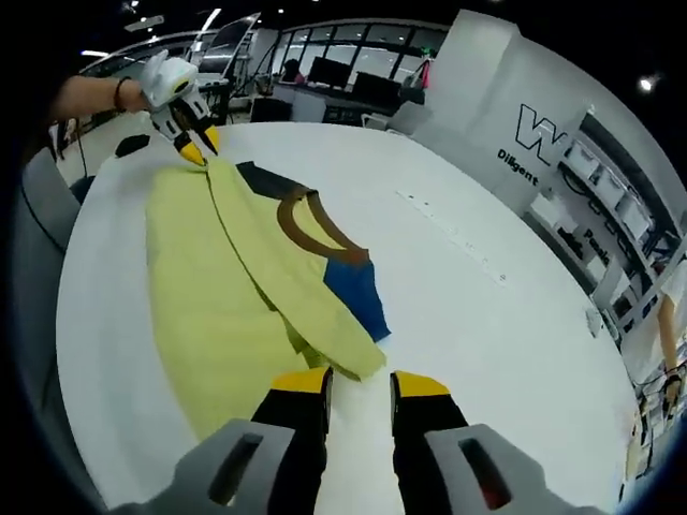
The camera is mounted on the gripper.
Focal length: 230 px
Between the point at (465, 304) and the point at (228, 306), which is at greater depth?
1: the point at (228, 306)
2: the point at (465, 304)
Answer: 2
Compare the depth of the point at (516, 313) and the point at (468, 157). Which is farther?
1: the point at (468, 157)
2: the point at (516, 313)
Answer: 1
How far away does the point at (540, 338) sit from the point where this was shot?
1: 8.0 cm
2: 26.5 cm
3: 11.9 cm
4: 17.8 cm
Answer: 2
